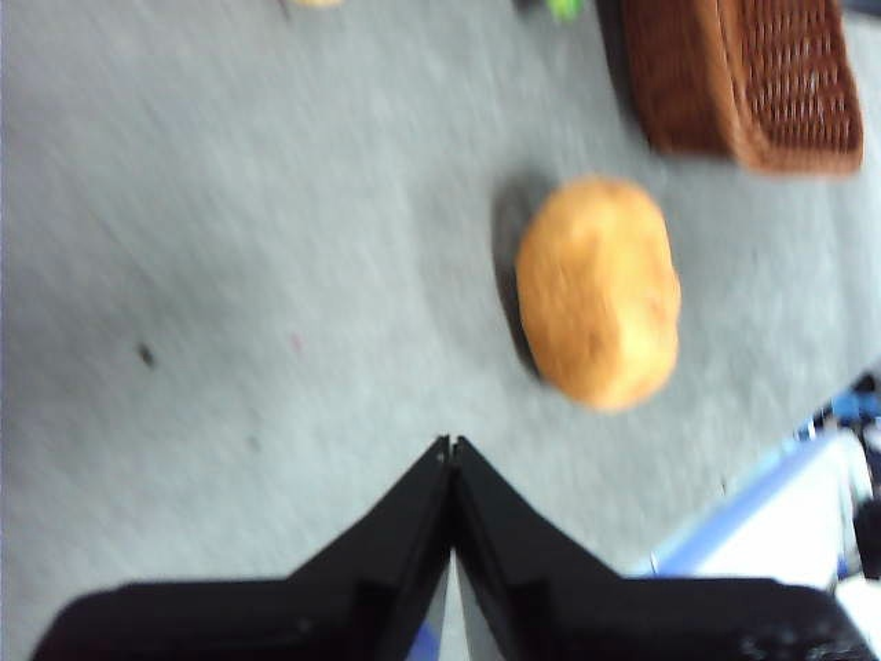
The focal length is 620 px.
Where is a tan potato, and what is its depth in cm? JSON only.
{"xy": [598, 282], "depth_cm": 21.7}
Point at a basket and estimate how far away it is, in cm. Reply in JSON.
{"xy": [723, 102], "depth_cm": 28.0}
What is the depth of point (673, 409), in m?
0.327
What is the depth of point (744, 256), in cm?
40.4
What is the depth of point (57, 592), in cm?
14.5
